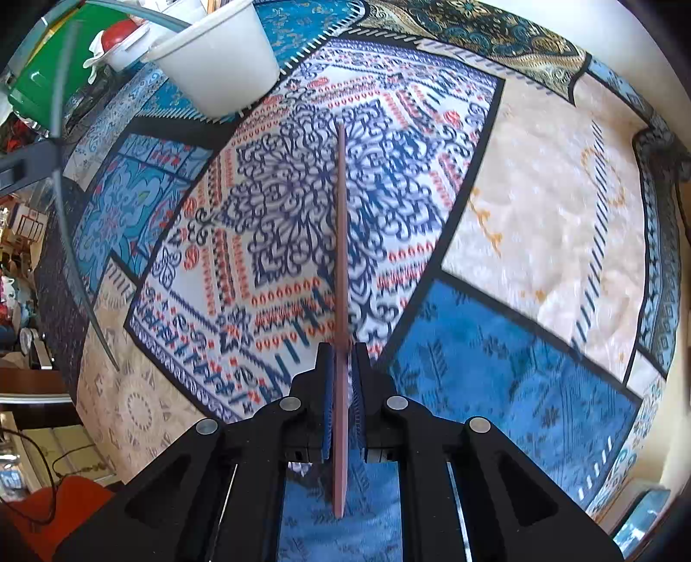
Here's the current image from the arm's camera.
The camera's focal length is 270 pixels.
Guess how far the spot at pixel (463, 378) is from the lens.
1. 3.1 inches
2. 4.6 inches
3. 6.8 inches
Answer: 2
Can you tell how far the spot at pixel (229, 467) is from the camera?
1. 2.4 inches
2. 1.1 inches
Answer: 1
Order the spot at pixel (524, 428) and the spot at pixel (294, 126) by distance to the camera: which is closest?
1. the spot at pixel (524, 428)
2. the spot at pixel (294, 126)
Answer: 1
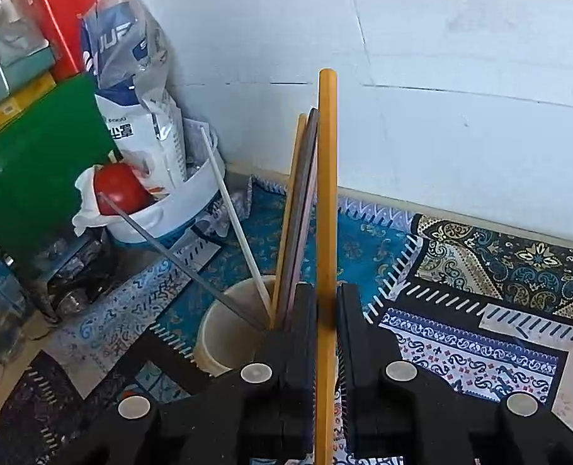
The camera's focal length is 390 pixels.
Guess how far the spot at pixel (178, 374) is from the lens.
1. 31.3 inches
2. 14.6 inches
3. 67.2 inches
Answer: 2
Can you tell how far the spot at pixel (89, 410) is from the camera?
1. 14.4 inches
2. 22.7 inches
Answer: 1
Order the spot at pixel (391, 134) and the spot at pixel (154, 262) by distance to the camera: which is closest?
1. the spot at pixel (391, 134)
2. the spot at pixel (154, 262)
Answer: 1
